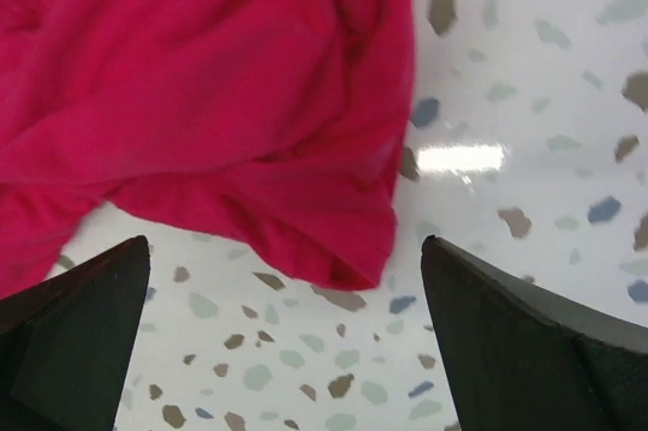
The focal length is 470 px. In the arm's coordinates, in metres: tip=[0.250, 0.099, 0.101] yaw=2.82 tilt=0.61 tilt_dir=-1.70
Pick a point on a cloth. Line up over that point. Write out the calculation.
Cloth: pixel (191, 61)
Where the gripper would land: (303, 196)
Offset right in the image ≈ -0.039 m
Offset up in the image ≈ 0.057 m
Image right, in the arm's axes = (cos(yaw), sin(yaw)) = (cos(2.82), sin(2.82)) = (-0.949, 0.316)
Image up, in the arm's axes = (-sin(yaw), cos(yaw)) = (-0.316, -0.949)
Move = offset right * image right + offset up * image up = -0.039 * (-0.949, 0.316) + 0.057 * (-0.316, -0.949) = (0.019, -0.066) m
Target = tip + move = (0.250, 0.099) + (0.019, -0.066) = (0.269, 0.033) m
Length of the move = sqrt(0.019^2 + (-0.066)^2) = 0.069 m
Lined up to begin with (within 0.02 m)? 0.069 >= 0.02, so no
